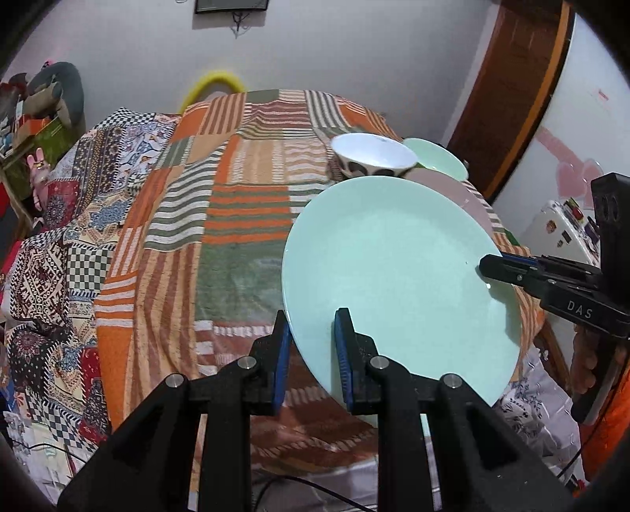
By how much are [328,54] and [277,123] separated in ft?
3.63

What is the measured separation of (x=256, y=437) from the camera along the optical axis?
0.16 meters

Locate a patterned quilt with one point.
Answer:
[59, 236]

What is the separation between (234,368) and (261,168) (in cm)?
35.8

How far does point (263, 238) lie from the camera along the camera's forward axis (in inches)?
11.45

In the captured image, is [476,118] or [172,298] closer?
[172,298]

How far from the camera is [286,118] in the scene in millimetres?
584

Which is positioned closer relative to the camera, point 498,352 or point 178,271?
point 498,352

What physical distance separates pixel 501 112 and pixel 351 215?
7.251ft

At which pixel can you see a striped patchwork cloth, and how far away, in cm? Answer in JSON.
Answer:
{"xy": [236, 221], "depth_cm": 30.0}

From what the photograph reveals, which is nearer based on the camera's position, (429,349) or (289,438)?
(429,349)

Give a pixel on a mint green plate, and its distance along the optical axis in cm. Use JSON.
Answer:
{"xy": [394, 268], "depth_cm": 14.1}

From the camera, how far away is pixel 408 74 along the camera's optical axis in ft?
4.51

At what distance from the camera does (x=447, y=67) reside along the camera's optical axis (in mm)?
1346

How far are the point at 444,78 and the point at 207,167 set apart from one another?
85.42 inches

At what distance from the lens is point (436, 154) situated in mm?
440

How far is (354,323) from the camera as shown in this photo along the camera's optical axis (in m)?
0.12

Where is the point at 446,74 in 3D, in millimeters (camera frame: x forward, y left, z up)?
(1410, -1115, 1539)

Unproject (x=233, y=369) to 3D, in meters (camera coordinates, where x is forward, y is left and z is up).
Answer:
(0.071, 0.027, -0.038)

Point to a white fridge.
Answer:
(571, 138)

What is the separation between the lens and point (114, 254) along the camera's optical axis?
0.30 meters
